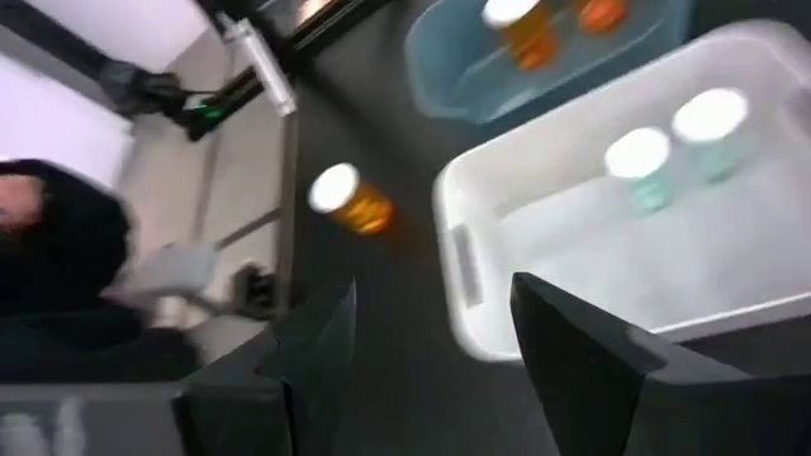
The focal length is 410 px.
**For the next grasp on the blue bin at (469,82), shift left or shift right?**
Right.

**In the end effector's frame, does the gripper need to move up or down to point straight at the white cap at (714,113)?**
Up.

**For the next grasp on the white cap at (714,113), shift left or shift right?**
Right.

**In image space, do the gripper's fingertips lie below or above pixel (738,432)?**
Above.

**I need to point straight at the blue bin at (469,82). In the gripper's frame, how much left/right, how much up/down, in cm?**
Right 5.5 centimetres, then up 4.3 centimetres.

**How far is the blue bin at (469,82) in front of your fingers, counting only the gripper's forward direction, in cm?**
34.2 centimetres.

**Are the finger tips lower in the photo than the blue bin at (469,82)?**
Yes.

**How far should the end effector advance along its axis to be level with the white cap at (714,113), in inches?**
4.7 inches.

